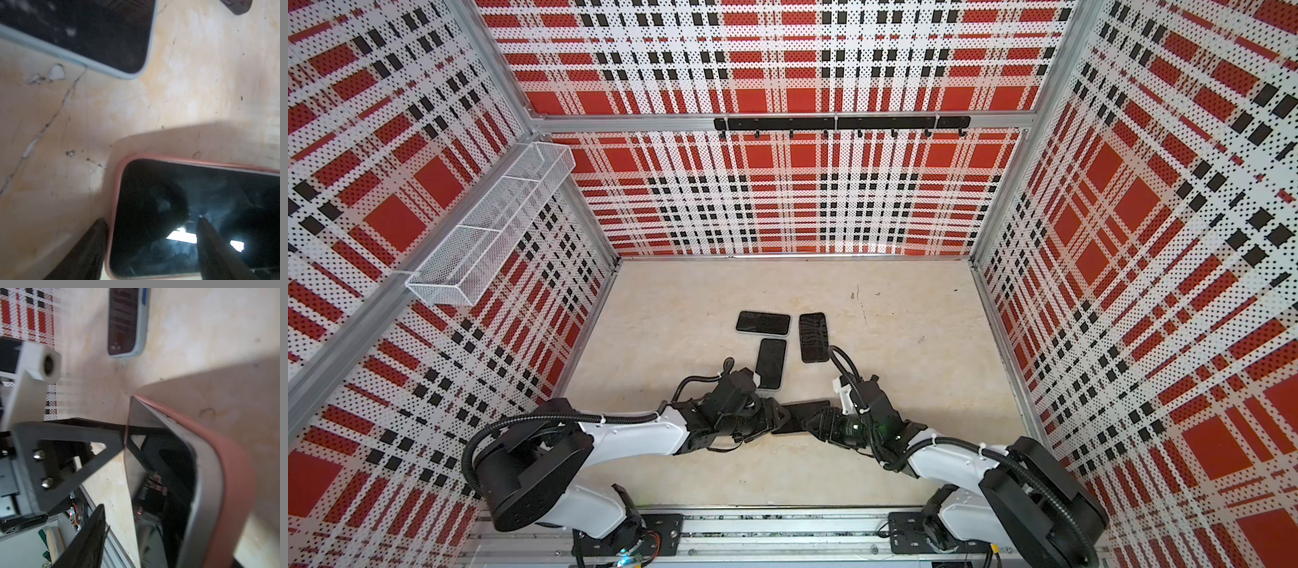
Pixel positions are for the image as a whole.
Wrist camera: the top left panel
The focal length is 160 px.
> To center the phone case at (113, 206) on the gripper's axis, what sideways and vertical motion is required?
21mm left, 13mm up.
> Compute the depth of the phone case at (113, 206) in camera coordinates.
Around 92mm.
